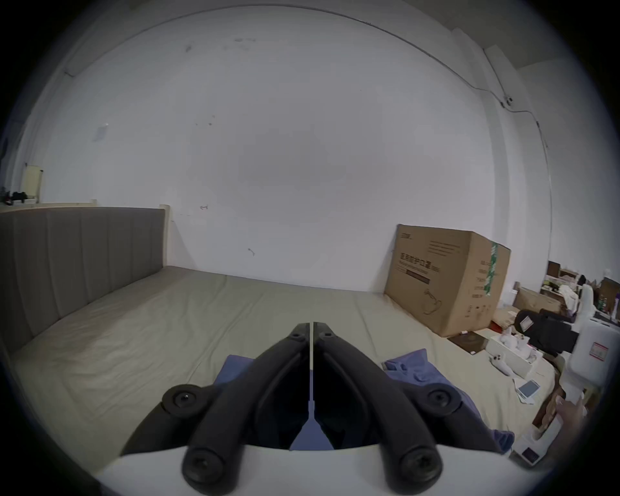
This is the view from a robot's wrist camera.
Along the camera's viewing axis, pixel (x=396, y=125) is 1.06 meters out.
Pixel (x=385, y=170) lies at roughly 1.10 meters from the camera.
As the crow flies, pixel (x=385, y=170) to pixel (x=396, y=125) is 0.41 meters.
